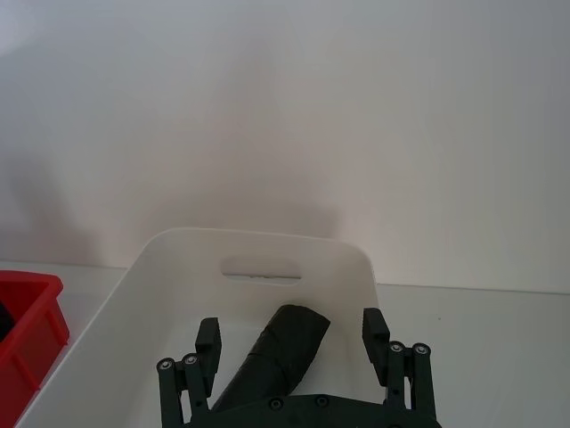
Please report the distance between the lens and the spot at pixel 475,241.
15.8 in.
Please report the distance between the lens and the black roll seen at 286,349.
11.6 in.
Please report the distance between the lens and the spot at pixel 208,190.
15.0 in.
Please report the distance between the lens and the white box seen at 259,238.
12.9 in.
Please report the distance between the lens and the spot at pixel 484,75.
12.0 in.
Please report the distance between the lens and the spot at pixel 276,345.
11.7 in.
